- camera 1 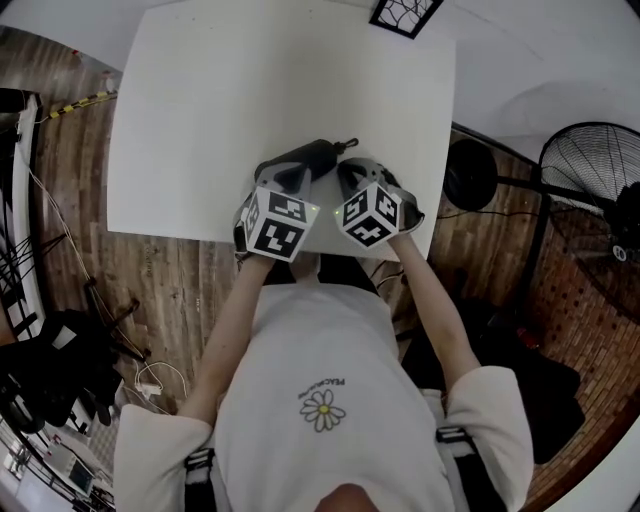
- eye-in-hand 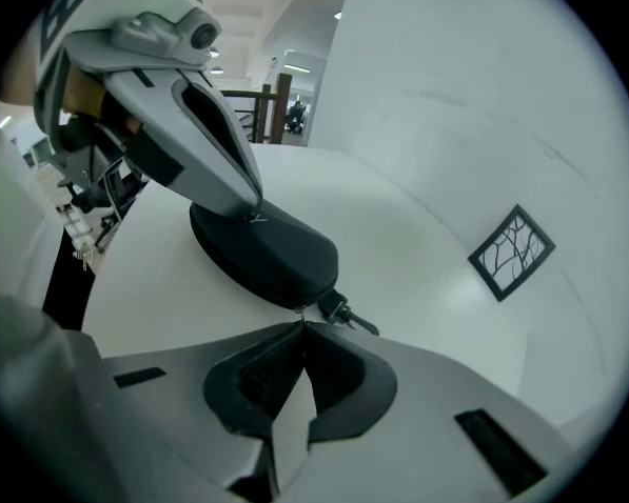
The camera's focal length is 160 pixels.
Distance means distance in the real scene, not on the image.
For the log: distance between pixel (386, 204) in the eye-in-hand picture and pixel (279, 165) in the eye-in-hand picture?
about 26.0 cm
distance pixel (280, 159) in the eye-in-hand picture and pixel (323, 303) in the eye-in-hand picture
about 38.5 cm
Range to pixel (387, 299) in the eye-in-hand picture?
about 16.1 cm
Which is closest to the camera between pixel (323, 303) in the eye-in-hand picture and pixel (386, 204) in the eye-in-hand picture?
pixel (323, 303) in the eye-in-hand picture
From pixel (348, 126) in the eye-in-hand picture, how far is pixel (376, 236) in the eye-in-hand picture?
about 58.9 cm
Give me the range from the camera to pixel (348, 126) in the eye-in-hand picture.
about 54.9 cm
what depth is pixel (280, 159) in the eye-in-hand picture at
about 37.4 cm
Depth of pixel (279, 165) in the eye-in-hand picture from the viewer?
about 34.1 cm
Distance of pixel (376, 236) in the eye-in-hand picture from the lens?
about 23.4 cm
